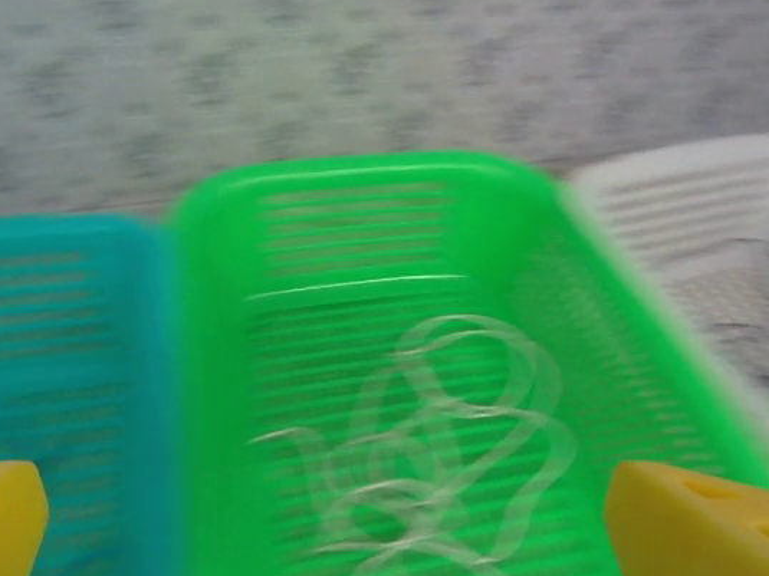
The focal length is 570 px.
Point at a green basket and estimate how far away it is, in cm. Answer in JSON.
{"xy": [426, 368], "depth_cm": 38.2}
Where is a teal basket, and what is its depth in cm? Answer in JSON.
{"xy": [10, 338], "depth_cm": 35.1}
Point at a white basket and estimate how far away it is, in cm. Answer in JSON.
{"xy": [684, 208], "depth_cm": 42.5}
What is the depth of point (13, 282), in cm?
32.4
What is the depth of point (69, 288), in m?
0.333
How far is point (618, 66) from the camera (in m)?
0.519
